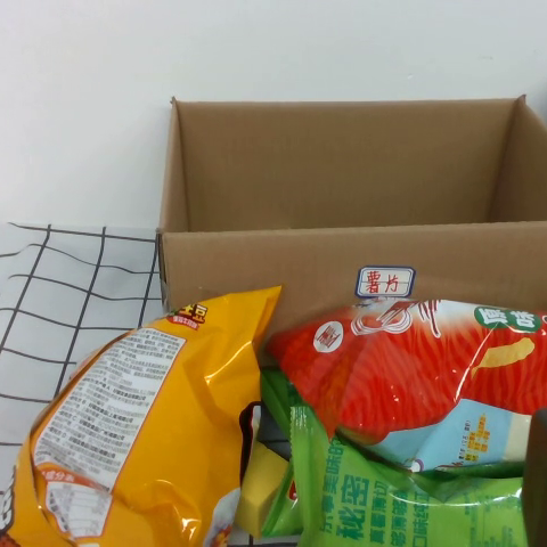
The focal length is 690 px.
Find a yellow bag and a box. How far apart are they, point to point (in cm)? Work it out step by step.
Yellow bag: at (136, 456), depth ≈ 35.1 cm
Box: at (335, 202), depth ≈ 65.2 cm
Gap across the image ≈ 19.9 cm
Depth gap = 65.2 − 35.1 = 30.1 cm
Straight-line distance = √(gap across the image² + depth gap²) = √(19.9² + 30.1²) = 36.1 cm
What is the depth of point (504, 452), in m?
0.361
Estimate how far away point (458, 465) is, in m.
0.367
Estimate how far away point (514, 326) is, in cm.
35.1
